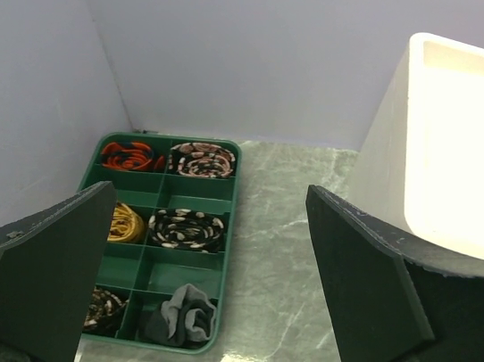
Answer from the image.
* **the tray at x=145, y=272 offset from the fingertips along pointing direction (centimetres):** 9.7
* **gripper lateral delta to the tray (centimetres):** 10.6 left
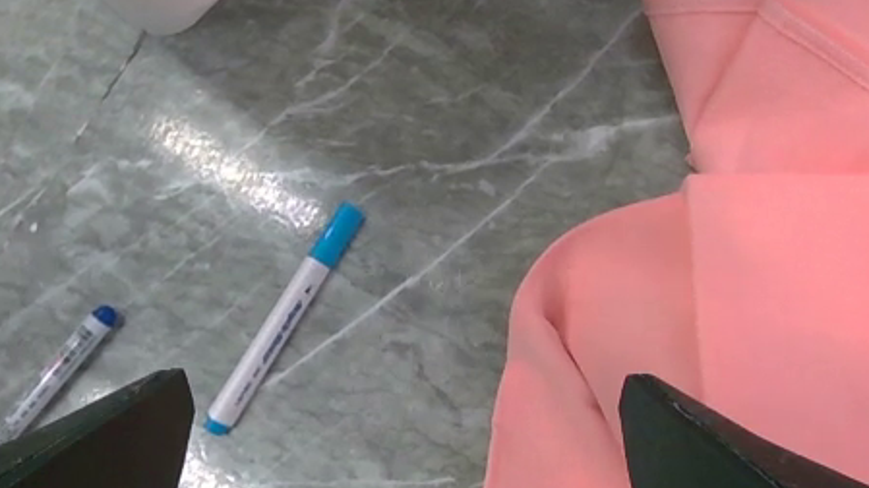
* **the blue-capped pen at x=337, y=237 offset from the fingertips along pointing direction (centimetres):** 16.8
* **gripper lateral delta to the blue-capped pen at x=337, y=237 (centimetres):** 3.8 left
